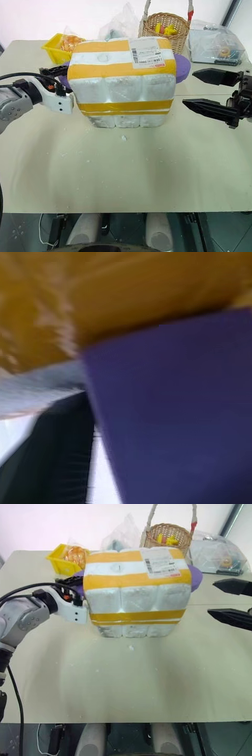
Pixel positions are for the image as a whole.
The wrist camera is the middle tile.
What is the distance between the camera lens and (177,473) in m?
0.07

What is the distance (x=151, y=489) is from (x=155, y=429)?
0.01 m

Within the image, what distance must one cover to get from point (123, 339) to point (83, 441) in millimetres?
30

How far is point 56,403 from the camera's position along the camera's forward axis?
93 millimetres

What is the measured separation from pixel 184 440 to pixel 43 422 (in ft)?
0.10

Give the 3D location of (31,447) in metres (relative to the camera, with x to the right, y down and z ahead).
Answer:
(-0.018, 0.014, 0.077)

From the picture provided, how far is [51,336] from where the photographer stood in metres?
0.07

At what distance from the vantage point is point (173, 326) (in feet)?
0.23

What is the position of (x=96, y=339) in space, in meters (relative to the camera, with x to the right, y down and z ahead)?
(-0.006, -0.008, 0.078)

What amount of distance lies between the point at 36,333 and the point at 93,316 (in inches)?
0.45

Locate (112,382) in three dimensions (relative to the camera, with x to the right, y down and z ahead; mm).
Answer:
(-2, 1, 70)

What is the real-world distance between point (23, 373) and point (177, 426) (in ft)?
0.14

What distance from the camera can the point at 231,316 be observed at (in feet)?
0.23

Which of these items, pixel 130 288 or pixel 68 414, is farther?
pixel 68 414

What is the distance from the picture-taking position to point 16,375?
0.322 feet

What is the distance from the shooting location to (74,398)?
0.313 feet

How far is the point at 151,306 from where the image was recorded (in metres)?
0.07

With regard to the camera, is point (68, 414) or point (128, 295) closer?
point (128, 295)

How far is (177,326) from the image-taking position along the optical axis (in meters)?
0.07
